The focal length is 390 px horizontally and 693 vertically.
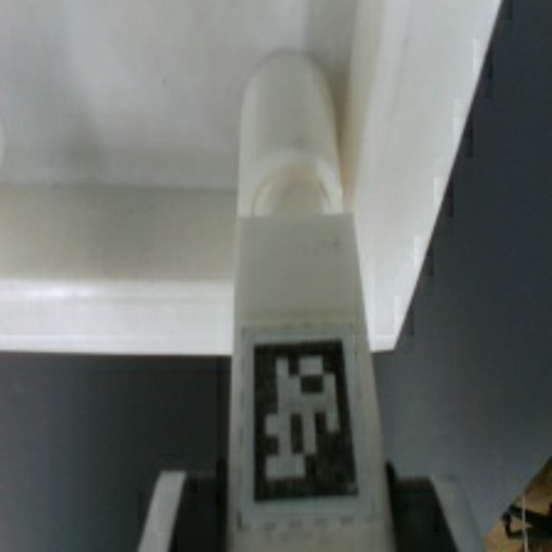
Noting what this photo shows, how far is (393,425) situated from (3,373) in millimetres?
230

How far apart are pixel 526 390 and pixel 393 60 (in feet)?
0.637

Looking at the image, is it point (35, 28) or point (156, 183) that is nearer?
point (35, 28)

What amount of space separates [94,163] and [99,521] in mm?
240

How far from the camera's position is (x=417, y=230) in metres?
0.125

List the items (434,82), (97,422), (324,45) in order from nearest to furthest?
(434,82) → (324,45) → (97,422)

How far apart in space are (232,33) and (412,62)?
5.4 centimetres

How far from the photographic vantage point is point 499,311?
197 millimetres

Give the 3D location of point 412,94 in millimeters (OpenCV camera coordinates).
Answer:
(35, -26, 103)

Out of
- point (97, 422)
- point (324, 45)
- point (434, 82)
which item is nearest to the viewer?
point (434, 82)

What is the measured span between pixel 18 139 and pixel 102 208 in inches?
1.18

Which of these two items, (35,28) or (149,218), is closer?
(35,28)

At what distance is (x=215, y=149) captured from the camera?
0.140 metres

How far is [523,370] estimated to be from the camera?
0.734ft

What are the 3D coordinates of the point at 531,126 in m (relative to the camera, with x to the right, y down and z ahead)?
(0.093, -0.030, 0.144)

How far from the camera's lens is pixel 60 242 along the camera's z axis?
0.137 m

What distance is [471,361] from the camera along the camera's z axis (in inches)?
8.59

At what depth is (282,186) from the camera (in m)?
0.115

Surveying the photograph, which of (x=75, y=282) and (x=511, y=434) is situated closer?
(x=75, y=282)

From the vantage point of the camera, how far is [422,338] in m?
0.207

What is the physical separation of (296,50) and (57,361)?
166 millimetres

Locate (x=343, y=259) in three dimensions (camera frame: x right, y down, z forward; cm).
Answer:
(1.4, -0.1, 8.5)

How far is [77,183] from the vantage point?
0.478 feet
